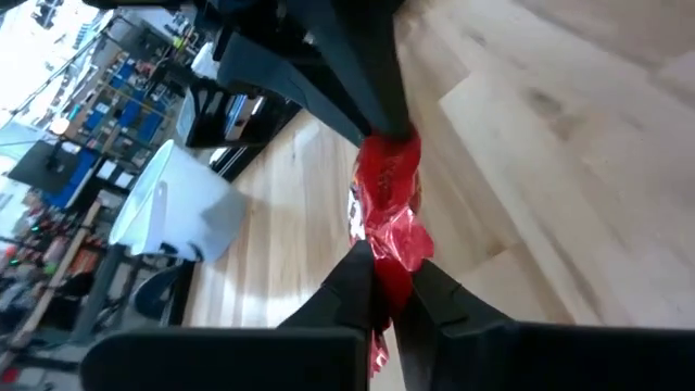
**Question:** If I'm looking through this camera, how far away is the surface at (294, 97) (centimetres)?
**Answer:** Approximately 14.1 cm.

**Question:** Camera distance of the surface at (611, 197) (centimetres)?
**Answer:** Around 16.0 cm.

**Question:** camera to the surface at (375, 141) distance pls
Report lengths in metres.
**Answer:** It's 0.117 m away.

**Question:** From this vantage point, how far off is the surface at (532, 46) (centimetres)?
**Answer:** Maybe 23.6 cm.

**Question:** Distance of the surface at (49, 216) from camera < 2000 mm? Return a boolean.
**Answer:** false

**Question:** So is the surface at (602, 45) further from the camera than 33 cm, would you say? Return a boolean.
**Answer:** false

